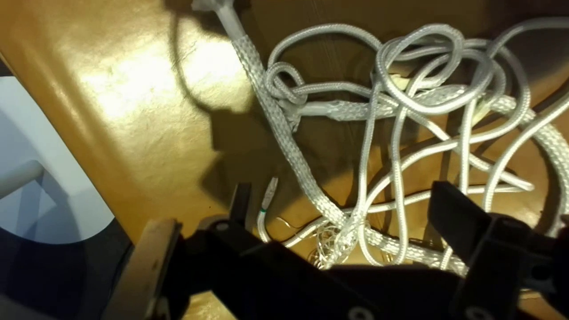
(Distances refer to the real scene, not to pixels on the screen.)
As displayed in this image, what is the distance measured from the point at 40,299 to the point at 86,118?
4.663 feet

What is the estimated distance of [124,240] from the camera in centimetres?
116.2

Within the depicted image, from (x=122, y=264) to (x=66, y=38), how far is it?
116.3 centimetres

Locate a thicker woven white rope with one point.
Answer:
[291,149]

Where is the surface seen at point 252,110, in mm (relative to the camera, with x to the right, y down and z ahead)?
(-24, -39, 251)

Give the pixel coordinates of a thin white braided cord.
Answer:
[433, 110]

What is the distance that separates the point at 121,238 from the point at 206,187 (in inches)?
41.45

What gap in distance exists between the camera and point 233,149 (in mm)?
262

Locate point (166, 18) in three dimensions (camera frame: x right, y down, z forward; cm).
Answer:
(-8.2, -9.9, 22.8)

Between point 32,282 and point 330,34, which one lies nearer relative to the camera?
point 330,34

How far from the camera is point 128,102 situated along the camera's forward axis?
0.815 feet

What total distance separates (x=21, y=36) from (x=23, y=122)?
3.328 feet

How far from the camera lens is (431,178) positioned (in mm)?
266

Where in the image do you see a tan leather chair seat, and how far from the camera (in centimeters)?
(146, 146), 26.0 centimeters

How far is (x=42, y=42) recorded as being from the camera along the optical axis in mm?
234

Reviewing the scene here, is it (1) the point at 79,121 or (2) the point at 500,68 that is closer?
(2) the point at 500,68

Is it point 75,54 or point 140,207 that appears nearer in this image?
point 75,54

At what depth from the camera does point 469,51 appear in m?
0.225

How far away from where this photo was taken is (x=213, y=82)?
24.4 cm

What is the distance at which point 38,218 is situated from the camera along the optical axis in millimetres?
1140
